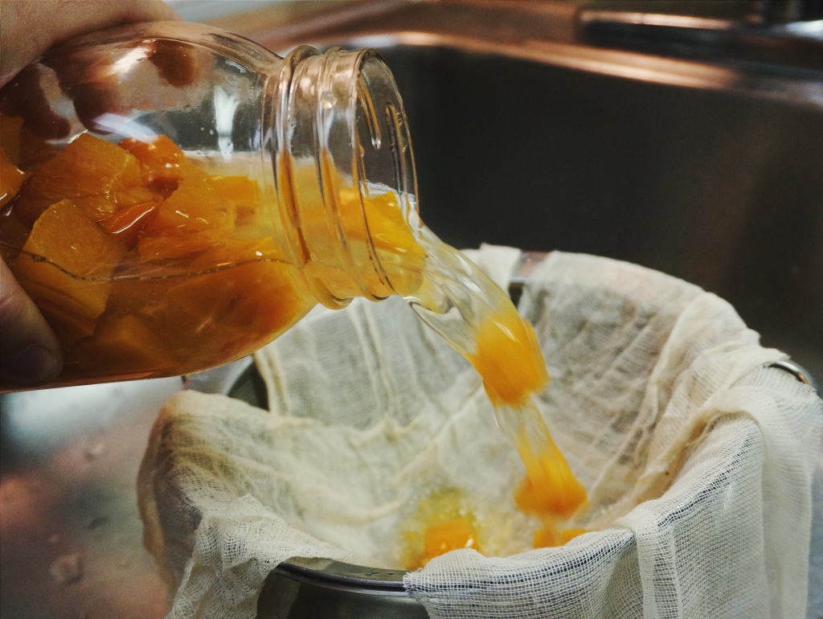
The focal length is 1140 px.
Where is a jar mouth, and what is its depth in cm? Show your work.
Location: (345, 170)
Opposite edges: (335, 49), (350, 299)
Apparent span = √((350 − 335)² + (299 − 49)²) = 250 px
True span ≈ 6.9 cm
Distance = focal length × true span / apparent span = 1140 × 6.9 / 250 = 31.5 cm
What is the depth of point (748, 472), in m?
0.325
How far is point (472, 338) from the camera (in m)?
0.362
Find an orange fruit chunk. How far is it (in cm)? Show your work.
Location: (231, 304)
Opposite edges: (161, 334), (296, 277)
Apparent span = √((296 − 161)² + (334 − 277)²) = 147 px
True span ≈ 4.1 cm
Distance = focal length × true span / apparent span = 1140 × 4.1 / 147 = 31.8 cm
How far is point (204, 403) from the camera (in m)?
0.379
